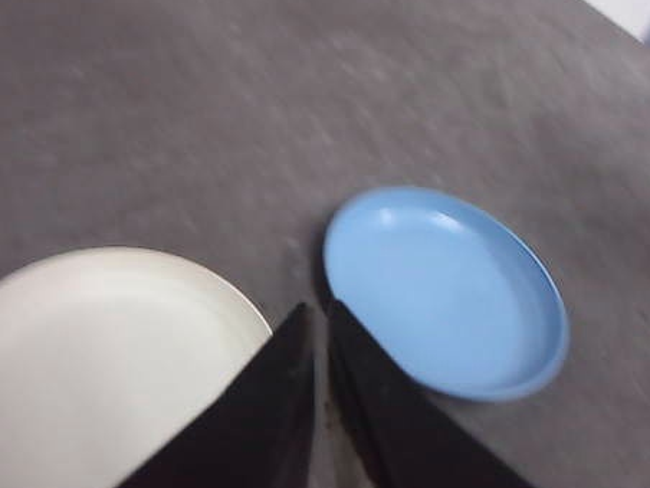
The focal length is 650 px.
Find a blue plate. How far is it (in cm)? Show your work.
Pixel: (447, 288)
Edges: (356, 199), (543, 386)
Size in pixels = √((543 − 356)² + (386 − 199)²) = 264 px
Real size ≈ 20.1 cm
Depth = focal length × real size ÷ size in pixels = 650 × 20.1 ÷ 264 = 49.5 cm
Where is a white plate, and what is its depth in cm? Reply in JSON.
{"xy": [81, 373], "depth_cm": 40.4}
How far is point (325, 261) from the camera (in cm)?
49.8
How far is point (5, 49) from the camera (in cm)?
60.5
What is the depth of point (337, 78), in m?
0.73
